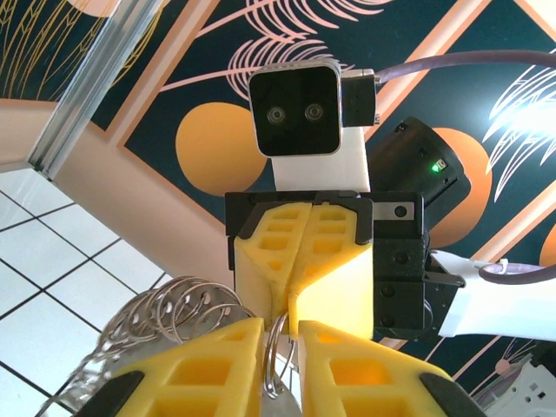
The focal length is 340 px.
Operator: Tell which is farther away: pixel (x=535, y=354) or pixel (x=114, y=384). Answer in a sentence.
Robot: Pixel (x=535, y=354) is more distant.
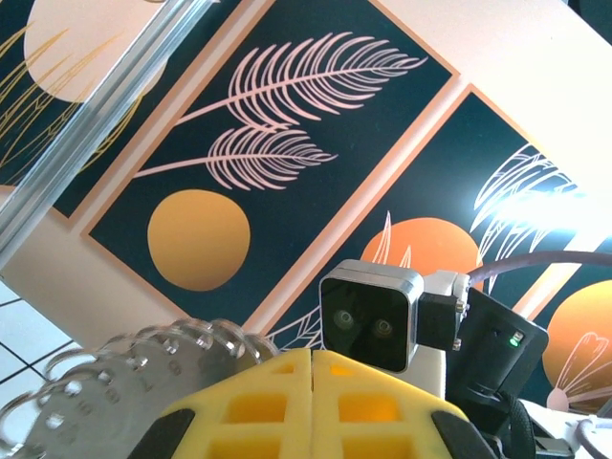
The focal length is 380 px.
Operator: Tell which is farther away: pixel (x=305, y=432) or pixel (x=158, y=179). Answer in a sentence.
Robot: Pixel (x=158, y=179) is more distant.
